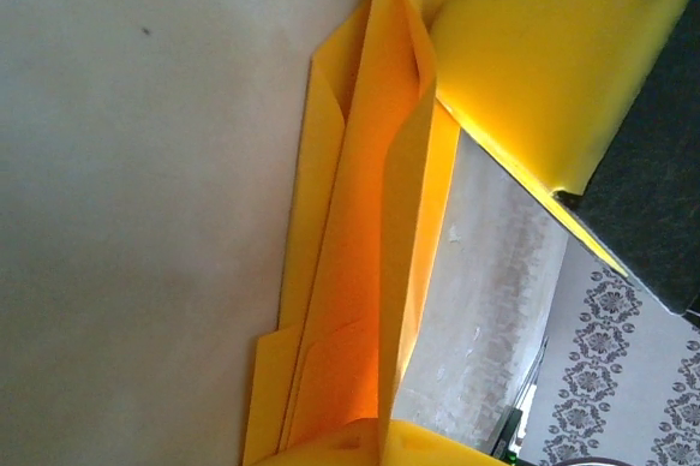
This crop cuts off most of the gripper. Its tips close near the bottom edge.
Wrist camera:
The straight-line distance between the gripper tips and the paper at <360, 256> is 3.9 cm.
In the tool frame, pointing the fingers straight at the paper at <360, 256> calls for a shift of 0.4 cm left and 3.8 cm up.
